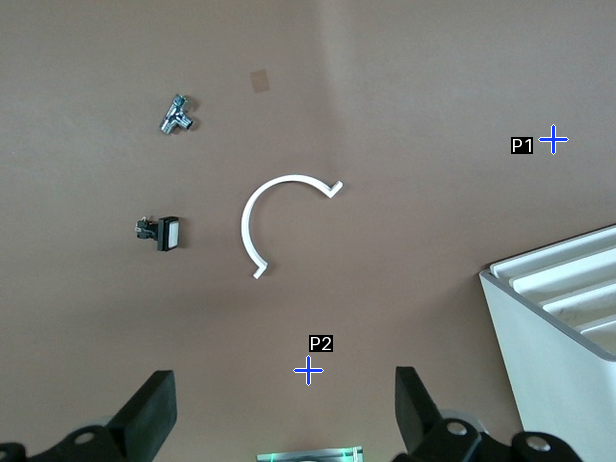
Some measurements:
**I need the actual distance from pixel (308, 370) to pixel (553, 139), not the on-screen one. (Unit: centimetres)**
53.8

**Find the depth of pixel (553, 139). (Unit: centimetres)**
56.2

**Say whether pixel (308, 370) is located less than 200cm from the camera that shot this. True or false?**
True

